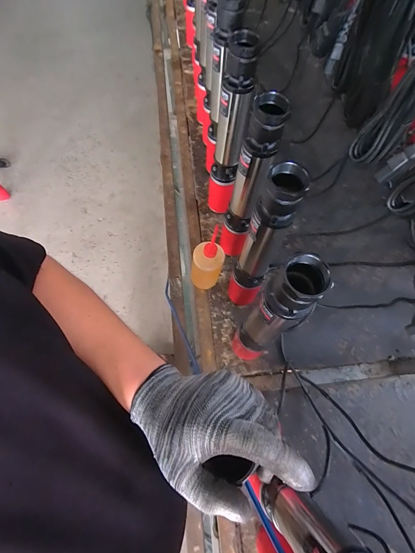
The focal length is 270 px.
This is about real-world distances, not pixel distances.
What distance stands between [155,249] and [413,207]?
1368 mm

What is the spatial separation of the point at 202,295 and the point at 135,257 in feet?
3.269

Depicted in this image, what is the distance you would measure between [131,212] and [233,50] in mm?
1367

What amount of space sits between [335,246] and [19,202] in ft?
5.902

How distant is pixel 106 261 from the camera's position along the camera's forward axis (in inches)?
63.37

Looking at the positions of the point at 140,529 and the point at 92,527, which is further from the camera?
the point at 140,529

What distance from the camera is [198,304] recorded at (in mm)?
734

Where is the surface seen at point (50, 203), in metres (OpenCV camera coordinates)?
(-0.984, -0.459, 1.701)

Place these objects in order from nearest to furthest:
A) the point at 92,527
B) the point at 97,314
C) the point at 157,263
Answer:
the point at 92,527, the point at 97,314, the point at 157,263

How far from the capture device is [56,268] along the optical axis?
1.135ft

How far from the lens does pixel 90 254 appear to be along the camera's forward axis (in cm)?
162.0

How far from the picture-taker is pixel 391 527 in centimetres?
55.3

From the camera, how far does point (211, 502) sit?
0.213m

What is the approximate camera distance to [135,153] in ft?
6.119

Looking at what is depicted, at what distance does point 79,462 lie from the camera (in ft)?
0.708

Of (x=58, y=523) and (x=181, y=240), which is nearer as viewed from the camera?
(x=58, y=523)

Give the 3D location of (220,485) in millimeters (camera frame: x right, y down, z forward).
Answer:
(10, 169, 219)

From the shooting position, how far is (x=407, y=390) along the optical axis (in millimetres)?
662

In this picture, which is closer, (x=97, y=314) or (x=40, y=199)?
(x=97, y=314)

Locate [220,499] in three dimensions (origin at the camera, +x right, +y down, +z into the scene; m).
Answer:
(0.010, 0.174, 0.212)

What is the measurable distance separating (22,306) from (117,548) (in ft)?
0.740

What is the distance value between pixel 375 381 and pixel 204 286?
0.486m

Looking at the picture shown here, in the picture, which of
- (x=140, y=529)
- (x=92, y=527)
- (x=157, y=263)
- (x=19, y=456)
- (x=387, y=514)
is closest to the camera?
(x=19, y=456)
